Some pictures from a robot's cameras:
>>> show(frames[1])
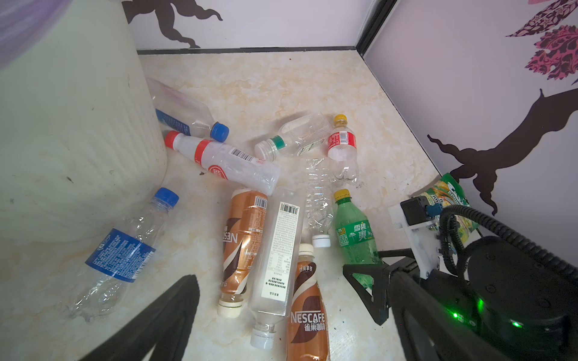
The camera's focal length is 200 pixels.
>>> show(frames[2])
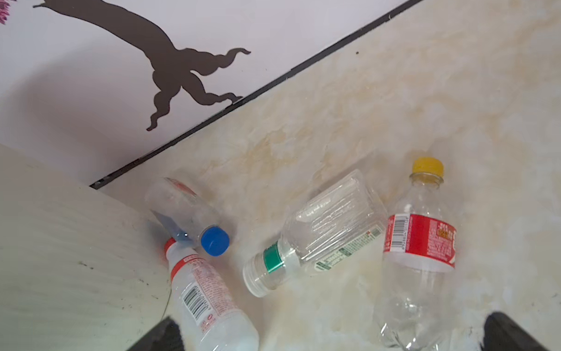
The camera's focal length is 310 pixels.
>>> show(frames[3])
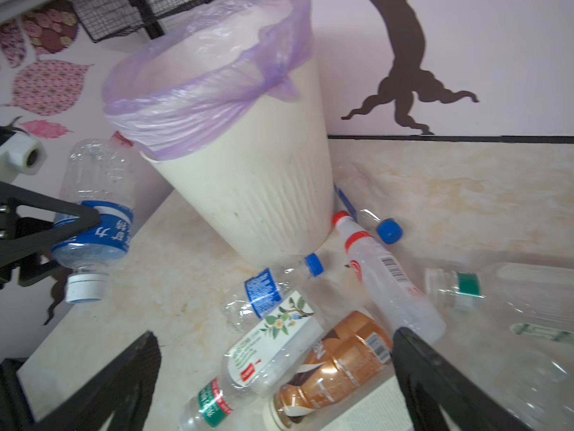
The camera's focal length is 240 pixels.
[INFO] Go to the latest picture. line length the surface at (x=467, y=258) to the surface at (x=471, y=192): 113 mm
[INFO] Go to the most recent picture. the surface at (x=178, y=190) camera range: 299 mm
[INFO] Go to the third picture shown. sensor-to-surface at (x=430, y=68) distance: 441 mm
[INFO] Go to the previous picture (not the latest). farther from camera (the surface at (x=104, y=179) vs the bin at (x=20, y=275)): the surface at (x=104, y=179)
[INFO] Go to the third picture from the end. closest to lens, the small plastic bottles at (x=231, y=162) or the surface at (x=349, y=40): the small plastic bottles at (x=231, y=162)
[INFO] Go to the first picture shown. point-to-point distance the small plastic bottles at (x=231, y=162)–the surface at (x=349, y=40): 638 mm
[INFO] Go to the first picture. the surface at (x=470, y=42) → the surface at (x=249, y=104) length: 545 mm
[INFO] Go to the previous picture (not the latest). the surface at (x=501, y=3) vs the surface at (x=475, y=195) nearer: the surface at (x=475, y=195)
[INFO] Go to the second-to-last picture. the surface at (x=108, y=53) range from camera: 529 mm
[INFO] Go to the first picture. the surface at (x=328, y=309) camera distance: 332 mm
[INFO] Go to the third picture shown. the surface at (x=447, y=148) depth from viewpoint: 457 mm
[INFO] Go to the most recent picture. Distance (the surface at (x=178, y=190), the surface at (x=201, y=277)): 214 mm
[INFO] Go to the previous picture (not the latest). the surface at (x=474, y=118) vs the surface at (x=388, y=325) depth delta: 68 mm
